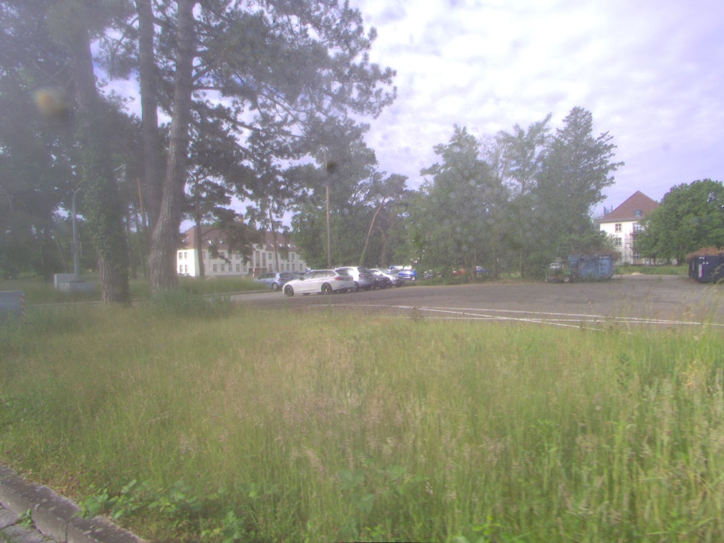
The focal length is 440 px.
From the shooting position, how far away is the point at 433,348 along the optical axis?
18.9 ft

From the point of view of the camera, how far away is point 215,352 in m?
6.45

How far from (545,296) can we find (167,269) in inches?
521

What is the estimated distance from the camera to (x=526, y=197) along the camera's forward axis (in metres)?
27.0

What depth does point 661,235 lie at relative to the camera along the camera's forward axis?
75243 mm

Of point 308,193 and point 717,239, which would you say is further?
point 717,239

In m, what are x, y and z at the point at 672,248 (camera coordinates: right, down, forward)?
(47.02, -3.42, 65.04)

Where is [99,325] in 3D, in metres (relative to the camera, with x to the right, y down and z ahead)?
(-5.39, 1.07, 9.42)

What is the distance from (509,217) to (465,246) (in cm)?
362

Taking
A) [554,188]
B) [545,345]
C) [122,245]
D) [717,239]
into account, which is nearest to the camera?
[545,345]

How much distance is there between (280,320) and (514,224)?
19938 mm

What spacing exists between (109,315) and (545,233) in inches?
945

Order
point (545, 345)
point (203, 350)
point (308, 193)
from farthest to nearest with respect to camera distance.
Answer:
1. point (308, 193)
2. point (203, 350)
3. point (545, 345)

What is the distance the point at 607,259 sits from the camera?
27.5 m

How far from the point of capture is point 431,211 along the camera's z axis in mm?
31026

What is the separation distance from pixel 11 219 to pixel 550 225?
3150 centimetres

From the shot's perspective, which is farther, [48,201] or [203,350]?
[48,201]

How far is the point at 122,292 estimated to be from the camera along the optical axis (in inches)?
516

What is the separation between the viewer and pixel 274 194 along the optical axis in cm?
1918

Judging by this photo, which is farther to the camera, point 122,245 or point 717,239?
point 717,239

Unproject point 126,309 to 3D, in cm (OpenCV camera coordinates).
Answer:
(-544, 85, 1059)

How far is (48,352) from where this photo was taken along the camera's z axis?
24.0 ft

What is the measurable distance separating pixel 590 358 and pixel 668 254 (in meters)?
73.6
